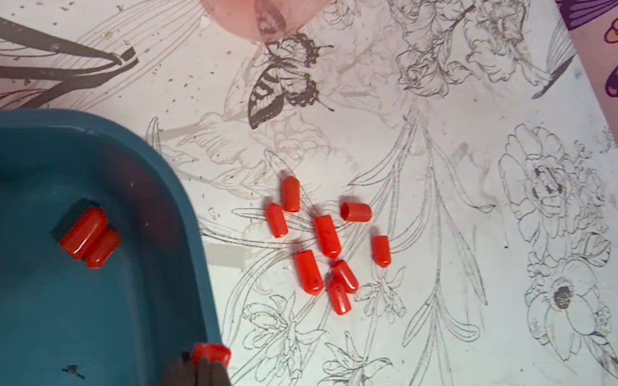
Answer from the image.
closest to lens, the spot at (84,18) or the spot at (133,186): spot at (133,186)
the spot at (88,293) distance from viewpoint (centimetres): 17.6
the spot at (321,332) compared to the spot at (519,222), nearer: spot at (321,332)
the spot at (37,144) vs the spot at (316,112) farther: spot at (316,112)
